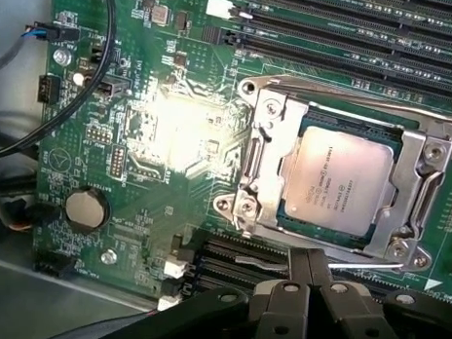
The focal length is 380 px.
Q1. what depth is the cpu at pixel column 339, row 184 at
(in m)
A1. 0.161

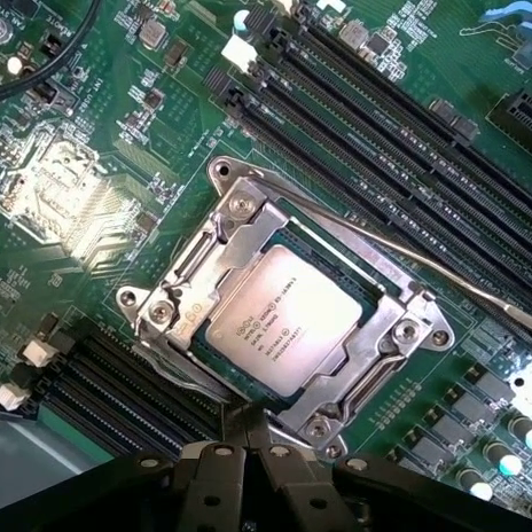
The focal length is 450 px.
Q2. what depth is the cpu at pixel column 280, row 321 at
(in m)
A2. 0.150

